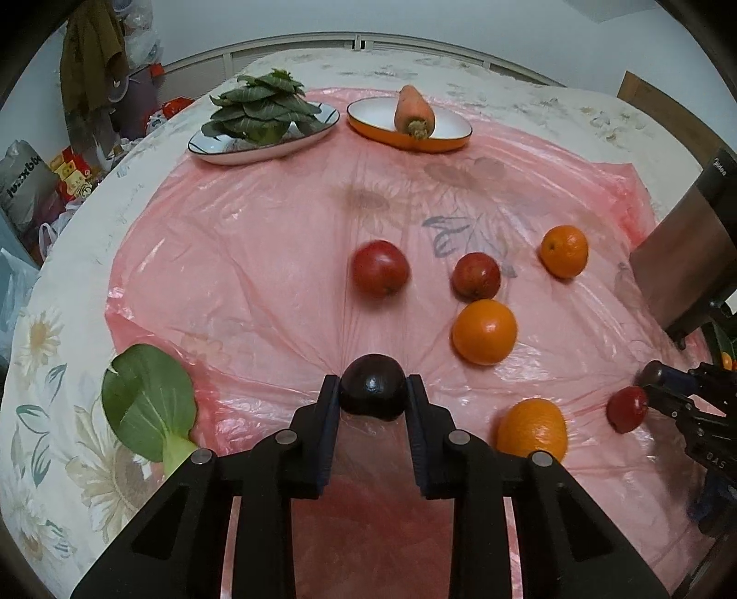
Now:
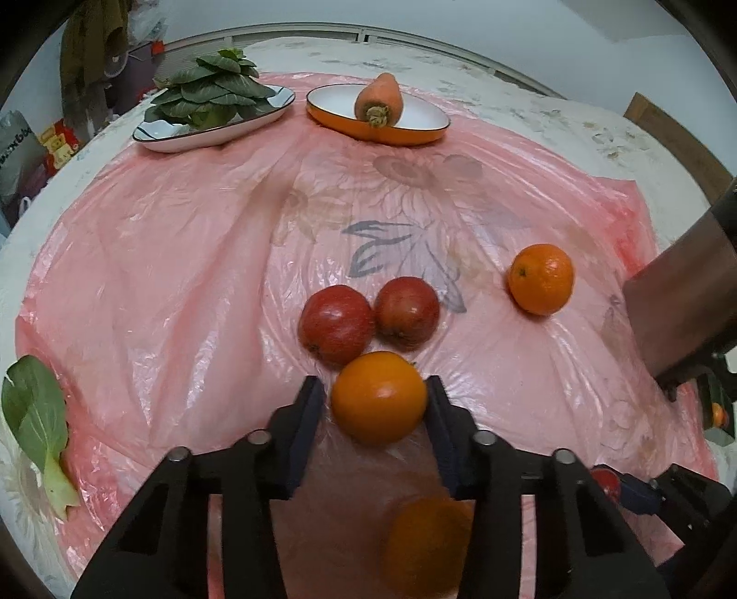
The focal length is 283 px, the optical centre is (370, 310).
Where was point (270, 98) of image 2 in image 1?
[316, 114]
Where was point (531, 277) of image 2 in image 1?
[559, 249]
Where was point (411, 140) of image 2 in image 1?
[445, 147]
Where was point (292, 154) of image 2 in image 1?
[358, 165]
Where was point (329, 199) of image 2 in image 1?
[404, 201]
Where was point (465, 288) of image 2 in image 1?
[513, 261]
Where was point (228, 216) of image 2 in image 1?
[329, 215]
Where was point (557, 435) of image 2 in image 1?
[593, 362]
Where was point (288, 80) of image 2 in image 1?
[319, 96]
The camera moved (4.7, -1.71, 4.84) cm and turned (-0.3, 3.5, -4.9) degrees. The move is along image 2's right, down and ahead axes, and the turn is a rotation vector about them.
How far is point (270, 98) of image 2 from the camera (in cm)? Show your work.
Same point in image 1: (316, 114)
Lens distortion: too large to triangulate
Depth ≈ 23.5 cm
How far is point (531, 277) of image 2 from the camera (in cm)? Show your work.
Same point in image 1: (559, 249)
Lens distortion: too large to triangulate
Depth ≈ 14.3 cm
